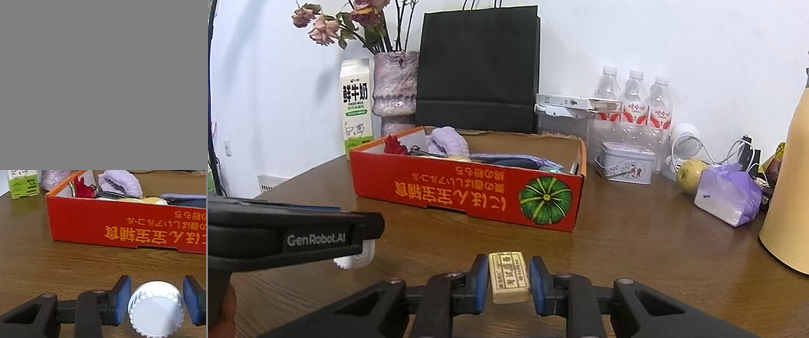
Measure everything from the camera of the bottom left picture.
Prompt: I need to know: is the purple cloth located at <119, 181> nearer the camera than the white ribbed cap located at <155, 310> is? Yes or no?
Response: no

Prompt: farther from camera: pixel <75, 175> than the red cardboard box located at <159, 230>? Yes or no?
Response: yes

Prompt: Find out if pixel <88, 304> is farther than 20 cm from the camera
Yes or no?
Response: no

